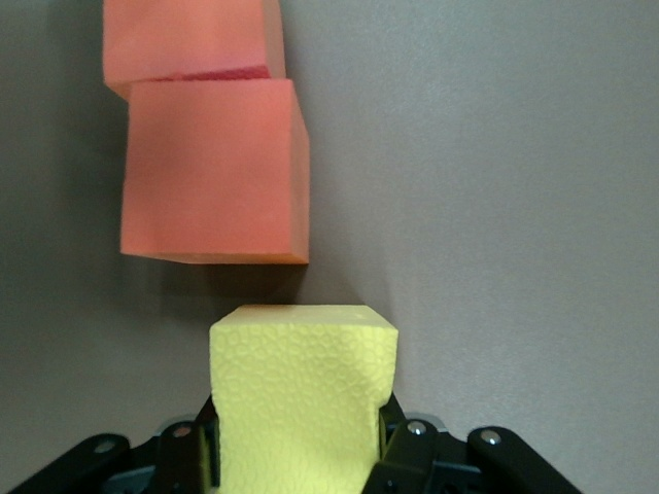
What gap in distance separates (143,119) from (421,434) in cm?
13.6

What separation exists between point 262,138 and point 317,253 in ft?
0.227

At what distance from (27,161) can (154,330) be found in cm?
11.1

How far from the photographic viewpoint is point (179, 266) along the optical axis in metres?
0.192

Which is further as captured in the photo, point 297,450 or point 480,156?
point 480,156

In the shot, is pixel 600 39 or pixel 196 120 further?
pixel 600 39

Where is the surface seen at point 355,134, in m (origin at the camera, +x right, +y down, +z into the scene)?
(0.012, -0.056, 0.194)

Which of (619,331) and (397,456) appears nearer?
(397,456)

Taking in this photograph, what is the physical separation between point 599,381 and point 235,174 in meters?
0.180

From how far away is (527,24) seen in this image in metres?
0.194

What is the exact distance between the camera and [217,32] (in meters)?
0.139

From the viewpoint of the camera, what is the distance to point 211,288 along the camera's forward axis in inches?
7.49

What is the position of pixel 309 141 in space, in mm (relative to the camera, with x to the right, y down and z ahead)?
(-11, -53, 195)

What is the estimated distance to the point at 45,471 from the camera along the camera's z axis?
9.7 cm

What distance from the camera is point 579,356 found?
0.585ft

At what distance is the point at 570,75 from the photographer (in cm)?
19.1

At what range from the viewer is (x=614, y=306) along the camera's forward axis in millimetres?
180
